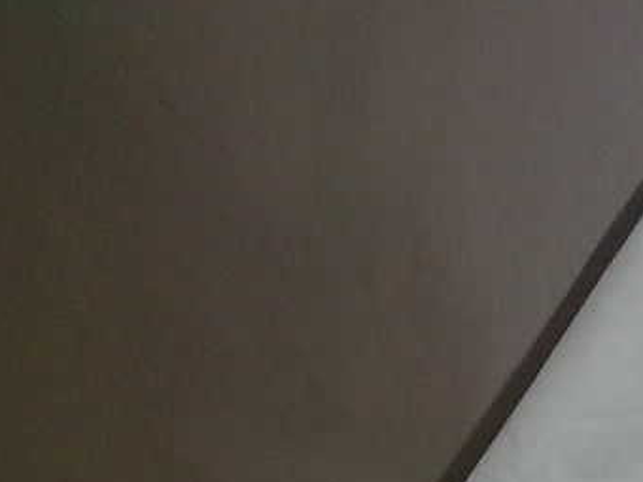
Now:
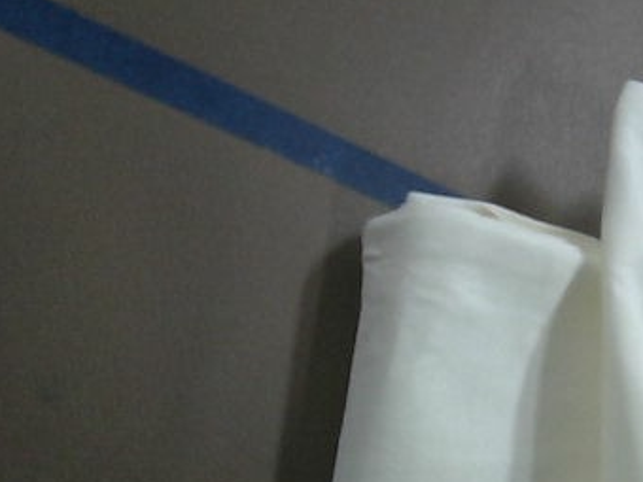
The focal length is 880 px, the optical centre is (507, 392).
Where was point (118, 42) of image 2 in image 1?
out of view
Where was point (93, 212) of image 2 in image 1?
out of view
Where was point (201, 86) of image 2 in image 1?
out of view
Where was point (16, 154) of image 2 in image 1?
out of view
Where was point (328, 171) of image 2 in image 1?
out of view
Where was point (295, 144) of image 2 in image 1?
out of view
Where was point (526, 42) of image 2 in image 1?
out of view
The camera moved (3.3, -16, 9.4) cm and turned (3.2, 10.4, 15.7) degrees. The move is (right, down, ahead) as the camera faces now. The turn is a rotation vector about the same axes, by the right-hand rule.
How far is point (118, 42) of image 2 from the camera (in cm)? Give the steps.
In image 1: out of view, so can't triangulate
Depth ≈ 16.9 cm
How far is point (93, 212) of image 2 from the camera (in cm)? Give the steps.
In image 1: out of view, so can't triangulate
Depth ≈ 16.2 cm
